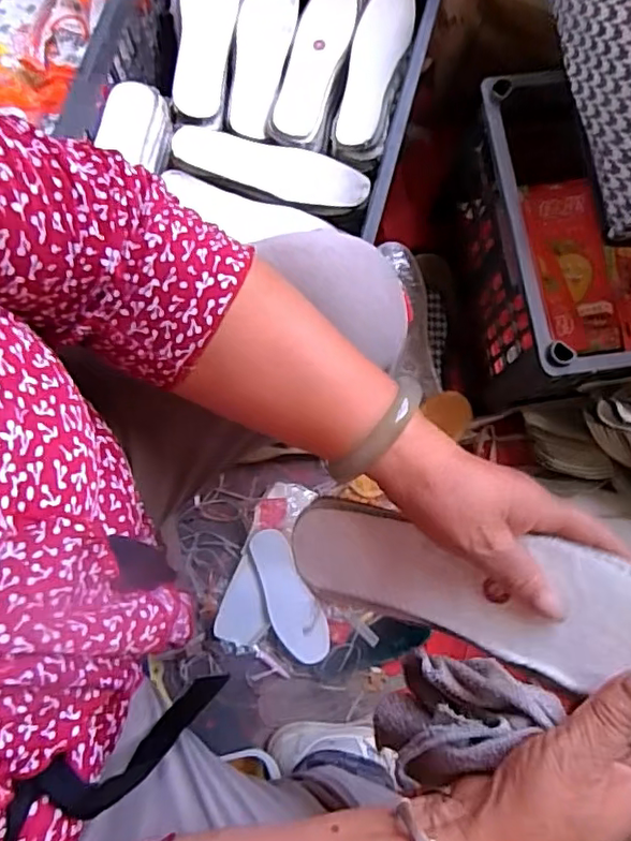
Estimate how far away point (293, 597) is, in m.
0.776
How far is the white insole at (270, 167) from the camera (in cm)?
70.6
